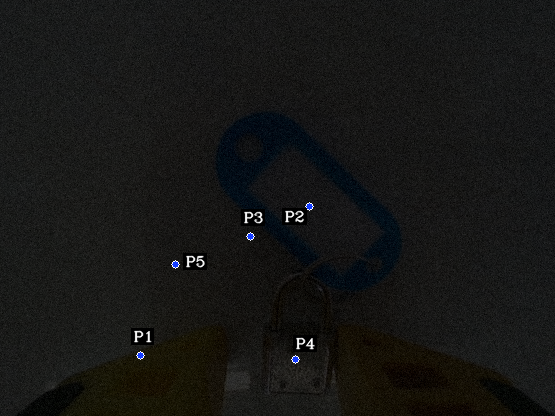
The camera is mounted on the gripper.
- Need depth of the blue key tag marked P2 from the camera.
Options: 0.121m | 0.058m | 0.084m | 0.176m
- 0.084m
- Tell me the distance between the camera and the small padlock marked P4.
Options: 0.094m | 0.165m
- 0.094m
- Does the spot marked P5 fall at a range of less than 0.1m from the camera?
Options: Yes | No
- Yes
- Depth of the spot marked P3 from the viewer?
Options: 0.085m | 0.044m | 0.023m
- 0.085m
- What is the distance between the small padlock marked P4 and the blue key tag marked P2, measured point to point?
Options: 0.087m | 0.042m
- 0.042m
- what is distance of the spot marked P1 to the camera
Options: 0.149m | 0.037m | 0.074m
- 0.074m
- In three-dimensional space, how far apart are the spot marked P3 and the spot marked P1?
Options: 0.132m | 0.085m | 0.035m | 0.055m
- 0.035m
